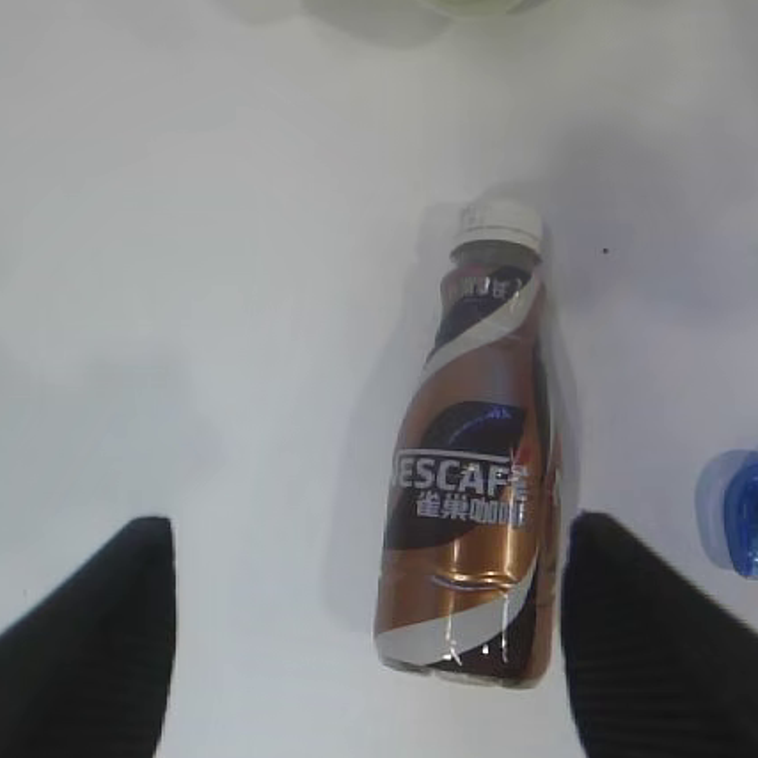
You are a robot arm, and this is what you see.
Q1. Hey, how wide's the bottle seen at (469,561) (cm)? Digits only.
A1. 5.5

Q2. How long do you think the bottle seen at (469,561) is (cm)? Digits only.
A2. 16.2

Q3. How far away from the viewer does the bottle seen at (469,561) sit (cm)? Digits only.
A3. 26.7

